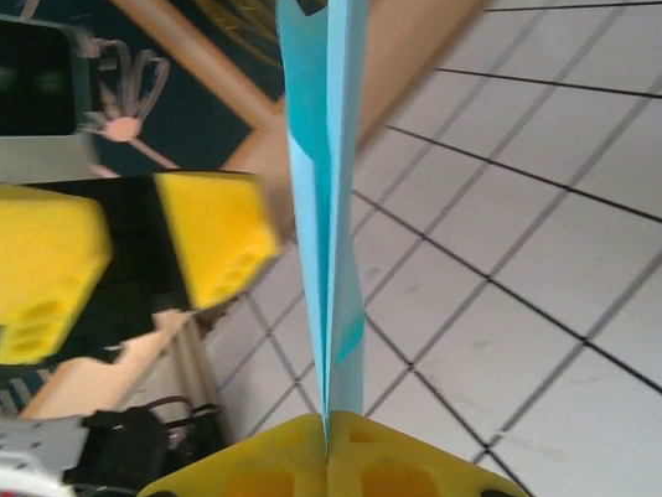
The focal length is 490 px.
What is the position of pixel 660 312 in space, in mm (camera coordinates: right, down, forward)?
(210, 41, 316)

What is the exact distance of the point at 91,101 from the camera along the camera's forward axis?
19.9 centimetres

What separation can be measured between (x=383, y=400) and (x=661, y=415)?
0.667 ft

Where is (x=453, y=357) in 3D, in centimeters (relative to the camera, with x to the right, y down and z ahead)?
(9.9, 8.9, 40.0)

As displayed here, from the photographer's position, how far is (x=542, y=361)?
349mm

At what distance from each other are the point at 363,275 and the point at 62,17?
0.452m

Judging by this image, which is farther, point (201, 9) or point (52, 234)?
point (201, 9)

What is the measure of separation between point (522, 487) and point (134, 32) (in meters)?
0.612

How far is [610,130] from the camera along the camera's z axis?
0.420 meters

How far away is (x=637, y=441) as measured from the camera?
11.23 inches

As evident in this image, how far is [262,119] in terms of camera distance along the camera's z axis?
26.81 inches

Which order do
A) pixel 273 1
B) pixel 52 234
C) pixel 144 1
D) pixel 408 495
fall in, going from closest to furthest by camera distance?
1. pixel 408 495
2. pixel 52 234
3. pixel 144 1
4. pixel 273 1

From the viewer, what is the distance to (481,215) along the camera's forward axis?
0.465m

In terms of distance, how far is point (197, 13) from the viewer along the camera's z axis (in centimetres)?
60.3

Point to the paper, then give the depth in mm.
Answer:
(324, 205), 89 mm

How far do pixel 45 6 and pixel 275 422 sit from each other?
52.5 centimetres

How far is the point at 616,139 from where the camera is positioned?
0.411 meters

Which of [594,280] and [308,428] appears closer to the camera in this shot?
[308,428]
